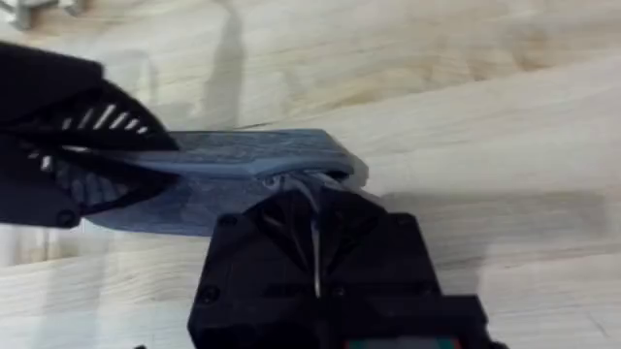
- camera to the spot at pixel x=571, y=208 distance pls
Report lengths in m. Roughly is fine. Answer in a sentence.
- The camera sees the spot at pixel x=571, y=208 at a depth of 0.24 m.
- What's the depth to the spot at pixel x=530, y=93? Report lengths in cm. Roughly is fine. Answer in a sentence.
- The spot at pixel x=530, y=93 has a depth from the camera of 27 cm.
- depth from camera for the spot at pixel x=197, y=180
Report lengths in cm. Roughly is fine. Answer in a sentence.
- From where the picture was taken, the spot at pixel x=197, y=180 is about 22 cm away.
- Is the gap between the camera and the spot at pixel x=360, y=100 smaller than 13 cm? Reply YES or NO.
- NO
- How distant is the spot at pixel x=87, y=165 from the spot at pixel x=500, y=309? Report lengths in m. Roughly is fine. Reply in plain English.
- Straight-line distance, the spot at pixel x=500, y=309 to the spot at pixel x=87, y=165: 0.28 m.
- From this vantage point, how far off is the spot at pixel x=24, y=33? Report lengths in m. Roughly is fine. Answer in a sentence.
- In camera coordinates, the spot at pixel x=24, y=33 has a depth of 0.39 m.
